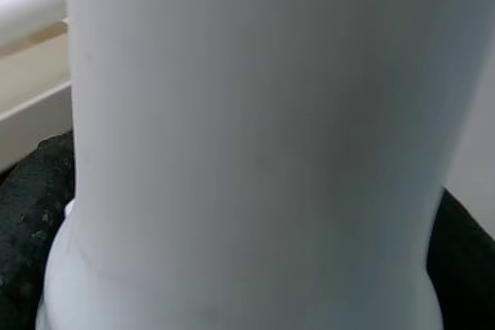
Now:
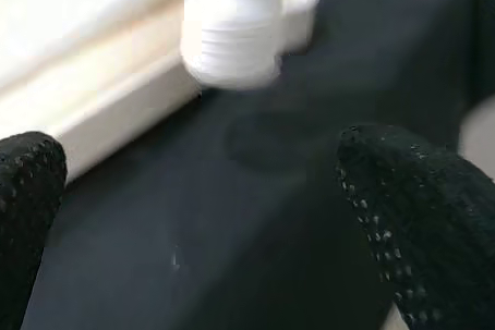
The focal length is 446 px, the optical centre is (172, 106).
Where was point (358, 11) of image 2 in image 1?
hidden
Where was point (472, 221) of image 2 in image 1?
on the gripper
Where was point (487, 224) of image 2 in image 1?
on the gripper
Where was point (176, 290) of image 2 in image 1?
out of view
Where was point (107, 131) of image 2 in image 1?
out of view
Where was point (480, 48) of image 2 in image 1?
hidden
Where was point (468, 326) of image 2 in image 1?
on the gripper
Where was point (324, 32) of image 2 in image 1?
hidden
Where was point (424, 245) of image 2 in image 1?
on the gripper
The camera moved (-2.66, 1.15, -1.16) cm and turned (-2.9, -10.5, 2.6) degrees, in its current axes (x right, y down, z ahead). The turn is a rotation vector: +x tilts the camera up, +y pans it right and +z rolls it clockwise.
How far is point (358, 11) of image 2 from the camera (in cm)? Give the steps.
Match in image 1: hidden, so can't triangulate
Estimated depth ≈ 32.7 cm
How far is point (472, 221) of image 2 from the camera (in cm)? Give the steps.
Match in image 1: it moves with the camera, so can't triangulate
Estimated depth ≈ 6.3 cm
